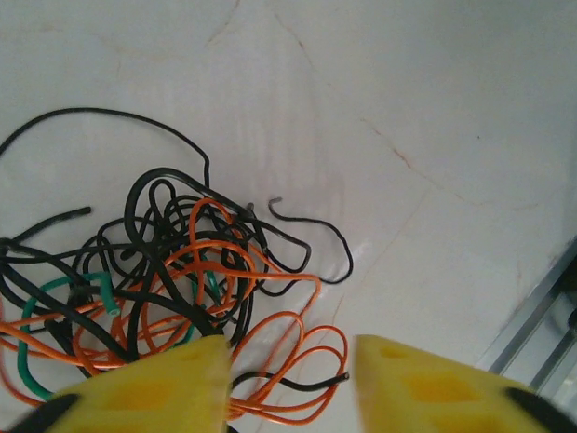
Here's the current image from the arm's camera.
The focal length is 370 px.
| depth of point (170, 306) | 0.122 m |
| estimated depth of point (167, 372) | 0.072 m |
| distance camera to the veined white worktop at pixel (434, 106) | 0.201 m |
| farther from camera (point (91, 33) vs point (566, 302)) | point (566, 302) |
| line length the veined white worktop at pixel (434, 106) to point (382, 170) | 0.051 m |
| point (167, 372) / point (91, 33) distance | 0.139 m |
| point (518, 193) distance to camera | 0.221 m |
